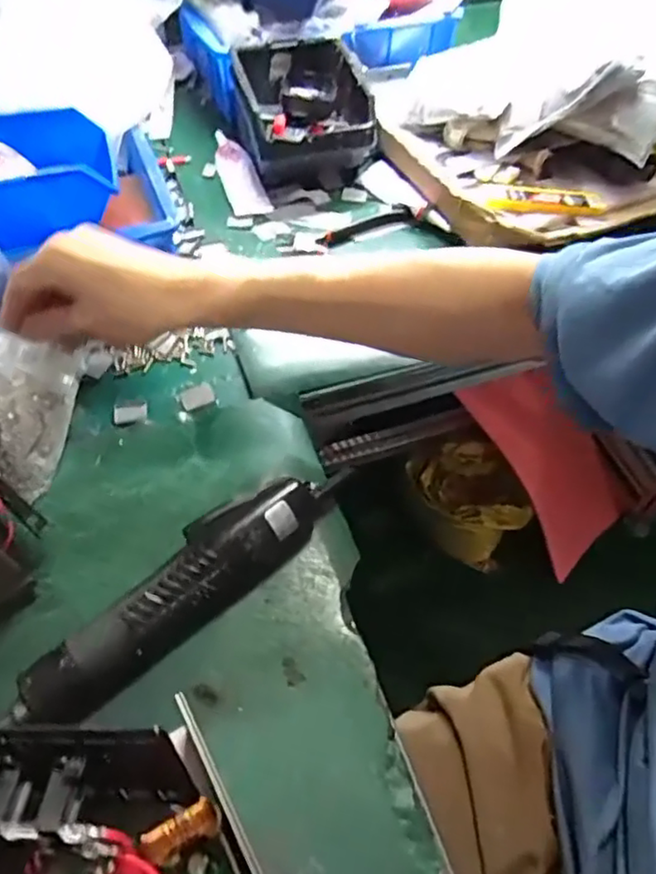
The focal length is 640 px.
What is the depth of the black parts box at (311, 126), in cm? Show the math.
Edge pixels: (305, 42), (305, 189)
Real size parallel to the image plane ≈ 15.3 cm
Apparent size = 189 - 42 = 147 px
Distance from the camera = focal length × real size / apparent size = 640 × 15.3 / 147 = 66.6 cm
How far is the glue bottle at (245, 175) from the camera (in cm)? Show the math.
Edge pixels: (216, 130), (256, 216)
Real size parallel to the image plane ≈ 9.7 cm
Apparent size = √((256 - 216)² + (216 - 130)²) = 95 px
Distance from the camera = focal length × real size / apparent size = 640 × 9.7 / 95 = 65.3 cm
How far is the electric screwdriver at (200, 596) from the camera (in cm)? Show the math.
Edge pixels: (19, 726), (342, 470)
Real size parallel to the image plane ≈ 25.4 cm
Apparent size = √((342 - 19)² + (726 - 470)²) = 412 px
Distance from the camera = focal length × real size / apparent size = 640 × 25.4 / 412 = 39.5 cm
